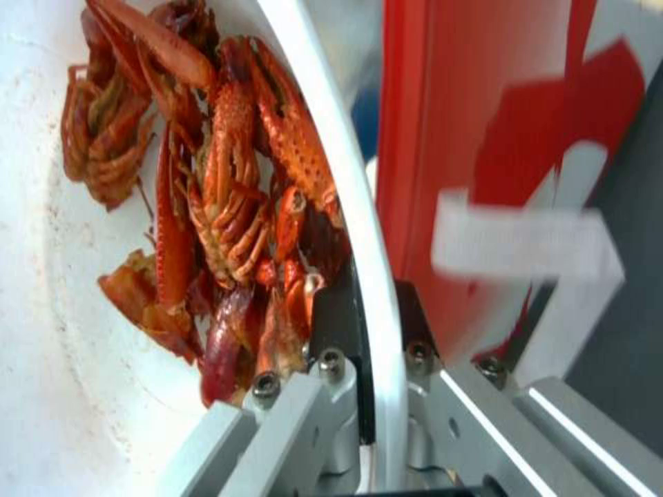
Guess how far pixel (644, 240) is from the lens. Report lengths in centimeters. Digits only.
30.6

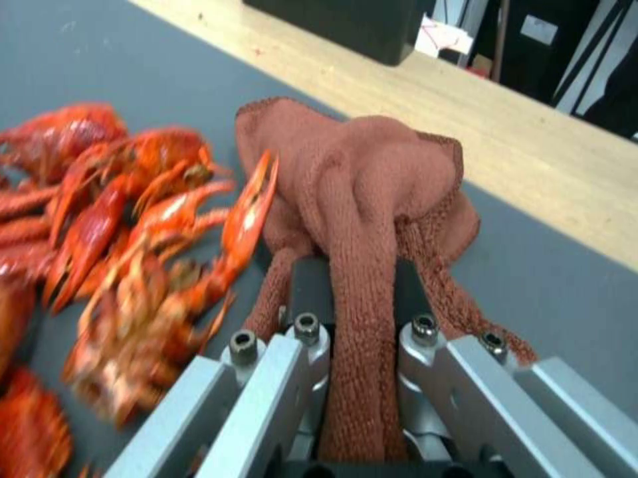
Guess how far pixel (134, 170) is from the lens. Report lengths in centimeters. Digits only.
15.1

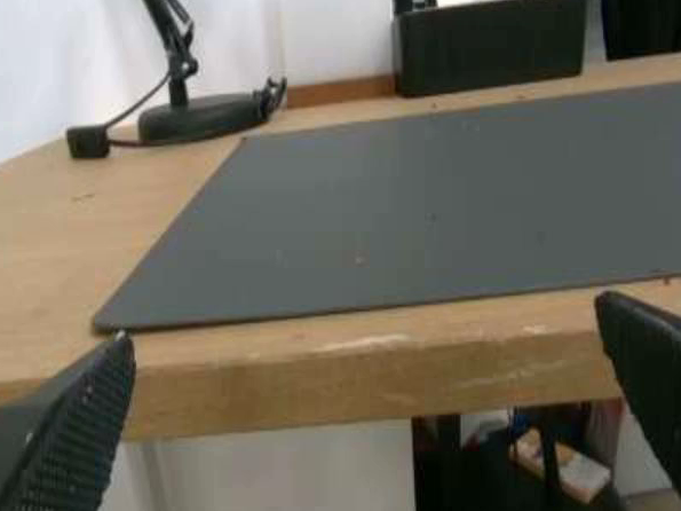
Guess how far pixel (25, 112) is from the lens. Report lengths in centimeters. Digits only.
88.9

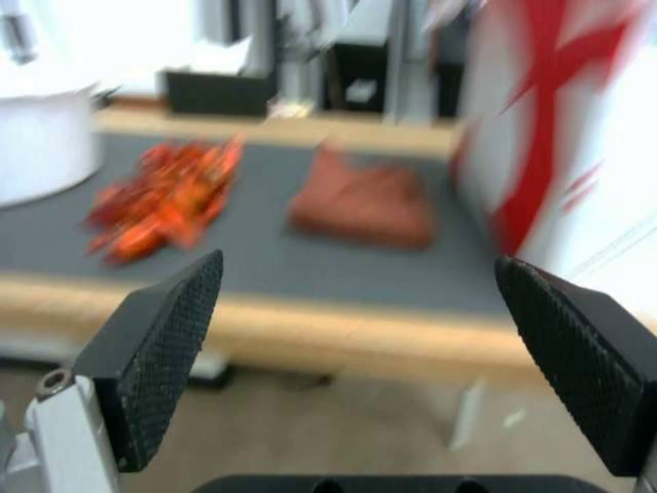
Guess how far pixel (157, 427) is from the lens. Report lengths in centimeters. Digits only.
8.0

